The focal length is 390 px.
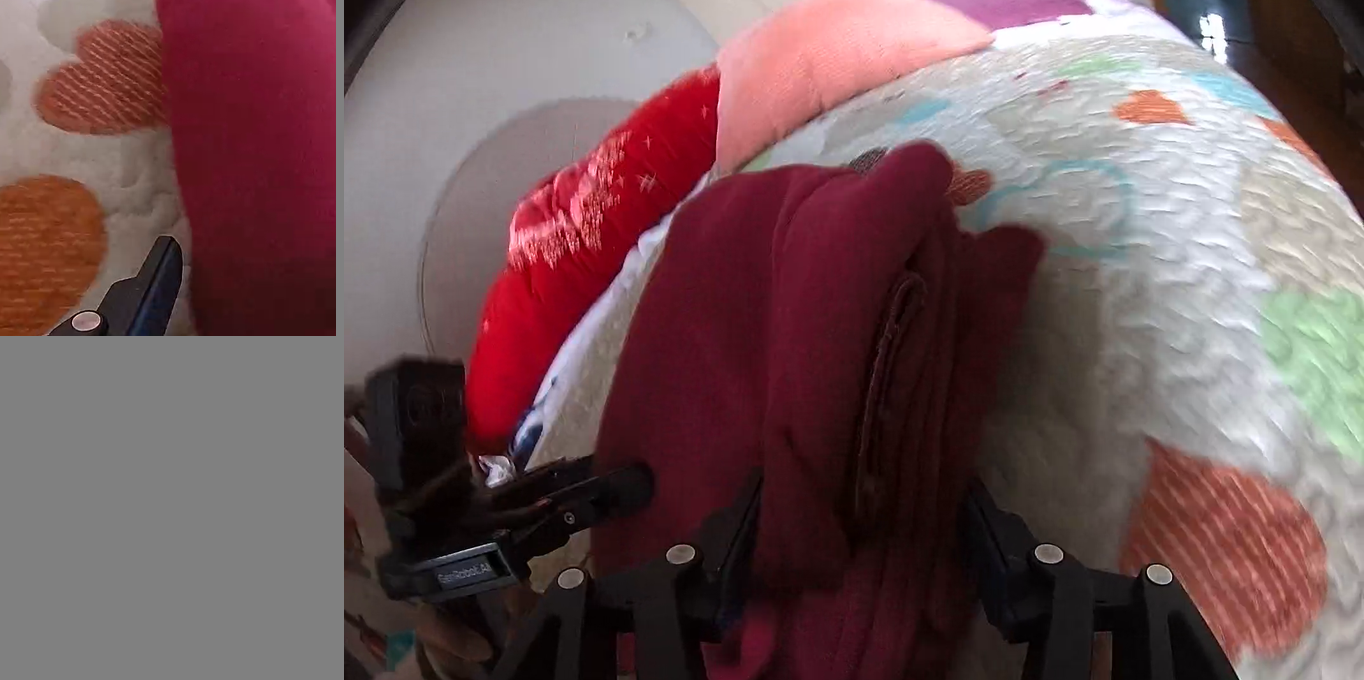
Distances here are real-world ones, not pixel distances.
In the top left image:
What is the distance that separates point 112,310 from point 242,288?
0.04 metres

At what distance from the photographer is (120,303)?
9.1 centimetres

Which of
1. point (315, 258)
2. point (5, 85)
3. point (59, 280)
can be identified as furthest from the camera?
point (5, 85)

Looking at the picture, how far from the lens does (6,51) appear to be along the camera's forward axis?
0.21 m

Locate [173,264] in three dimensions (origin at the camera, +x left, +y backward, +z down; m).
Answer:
(-0.001, -0.111, 0.028)

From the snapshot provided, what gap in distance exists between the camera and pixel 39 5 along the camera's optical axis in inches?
9.09

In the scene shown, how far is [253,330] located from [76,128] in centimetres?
11.6

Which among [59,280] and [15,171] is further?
[15,171]

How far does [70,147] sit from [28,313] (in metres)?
0.07

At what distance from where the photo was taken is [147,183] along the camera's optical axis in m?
0.17

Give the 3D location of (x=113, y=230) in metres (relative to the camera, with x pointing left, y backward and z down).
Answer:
(0.022, -0.154, 0.024)

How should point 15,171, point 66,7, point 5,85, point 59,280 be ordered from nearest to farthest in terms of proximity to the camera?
point 59,280 → point 15,171 → point 5,85 → point 66,7

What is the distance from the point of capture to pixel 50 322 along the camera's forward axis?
5.22 inches

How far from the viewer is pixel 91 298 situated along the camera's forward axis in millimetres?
138

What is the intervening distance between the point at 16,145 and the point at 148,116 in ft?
0.21

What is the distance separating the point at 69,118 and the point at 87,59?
0.04 m

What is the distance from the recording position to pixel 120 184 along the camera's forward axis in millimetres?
165

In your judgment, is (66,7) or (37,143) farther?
(66,7)

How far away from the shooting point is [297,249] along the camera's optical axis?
107 mm

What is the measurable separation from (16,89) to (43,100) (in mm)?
21

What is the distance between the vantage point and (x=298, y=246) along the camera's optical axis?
0.11 metres

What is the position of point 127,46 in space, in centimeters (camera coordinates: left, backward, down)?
(2.4, -21.0, -6.6)

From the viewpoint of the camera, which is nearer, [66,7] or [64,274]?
[64,274]
